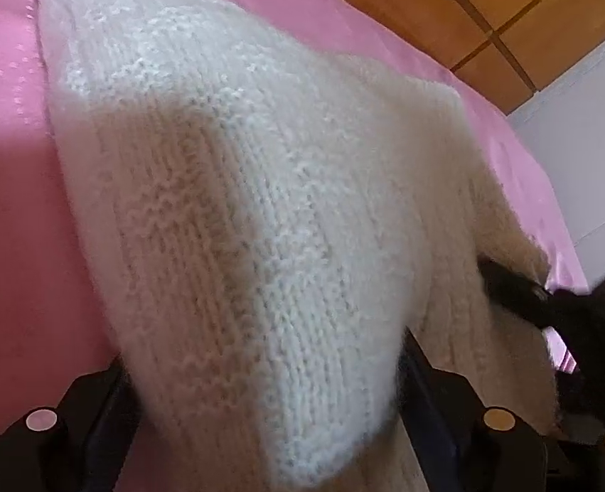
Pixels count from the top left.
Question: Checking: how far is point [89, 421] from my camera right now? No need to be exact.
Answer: Somewhere near 7 cm.

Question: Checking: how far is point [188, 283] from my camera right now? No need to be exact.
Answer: Somewhere near 10 cm.

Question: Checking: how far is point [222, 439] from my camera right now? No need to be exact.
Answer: Somewhere near 9 cm.

